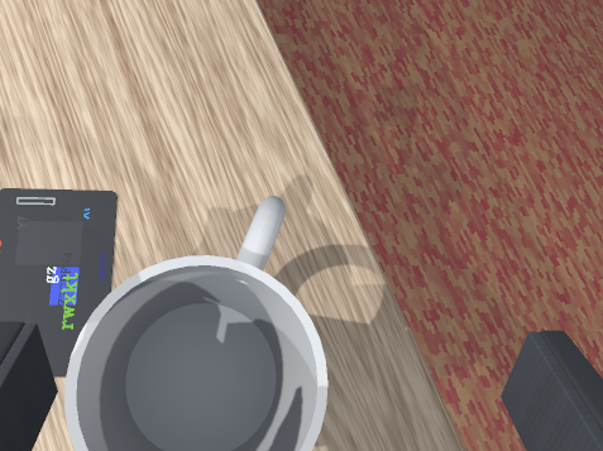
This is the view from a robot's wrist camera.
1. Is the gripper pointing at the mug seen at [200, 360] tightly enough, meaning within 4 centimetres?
no
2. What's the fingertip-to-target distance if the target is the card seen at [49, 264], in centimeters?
15.9 centimetres
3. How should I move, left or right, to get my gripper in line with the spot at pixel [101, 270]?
left
